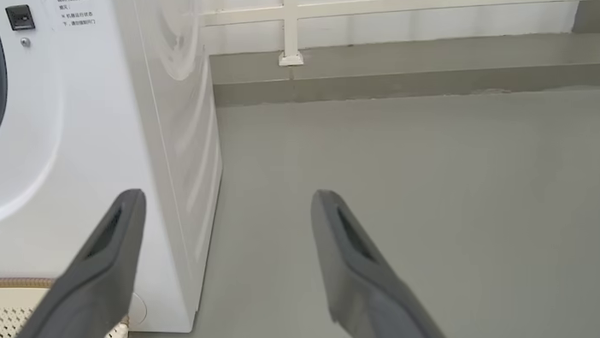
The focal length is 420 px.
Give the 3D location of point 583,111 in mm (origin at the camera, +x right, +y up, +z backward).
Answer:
(699, 144, -1197)

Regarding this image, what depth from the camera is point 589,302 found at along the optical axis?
2.280 ft

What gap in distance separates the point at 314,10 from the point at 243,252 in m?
0.839

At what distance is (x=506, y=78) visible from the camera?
4.203 feet

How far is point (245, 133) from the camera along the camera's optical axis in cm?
113.9

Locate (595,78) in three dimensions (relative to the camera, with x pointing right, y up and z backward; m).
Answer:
(0.791, 0.247, -1.298)

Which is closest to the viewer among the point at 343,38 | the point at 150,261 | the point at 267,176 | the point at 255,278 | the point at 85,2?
the point at 85,2

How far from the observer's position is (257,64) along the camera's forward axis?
1.358 meters

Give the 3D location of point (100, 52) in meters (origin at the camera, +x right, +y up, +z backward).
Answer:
(-0.179, 0.106, -0.351)

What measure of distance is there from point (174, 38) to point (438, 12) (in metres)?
1.151

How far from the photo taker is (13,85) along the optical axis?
38.1 centimetres

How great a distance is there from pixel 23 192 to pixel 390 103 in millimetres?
1026

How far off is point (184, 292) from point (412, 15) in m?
1.236

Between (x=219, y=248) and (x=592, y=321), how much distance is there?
1.871ft

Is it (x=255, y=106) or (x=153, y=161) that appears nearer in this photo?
(x=153, y=161)

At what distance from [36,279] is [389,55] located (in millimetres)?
1200

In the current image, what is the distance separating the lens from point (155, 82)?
446mm

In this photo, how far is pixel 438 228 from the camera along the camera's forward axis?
2.710 ft

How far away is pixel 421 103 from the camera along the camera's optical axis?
4.111ft

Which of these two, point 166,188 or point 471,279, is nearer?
point 166,188

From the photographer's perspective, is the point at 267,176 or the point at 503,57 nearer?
the point at 267,176

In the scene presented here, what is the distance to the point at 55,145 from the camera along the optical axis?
15.83 inches

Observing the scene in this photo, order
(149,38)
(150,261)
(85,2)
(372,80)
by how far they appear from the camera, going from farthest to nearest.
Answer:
(372,80) > (150,261) > (149,38) > (85,2)
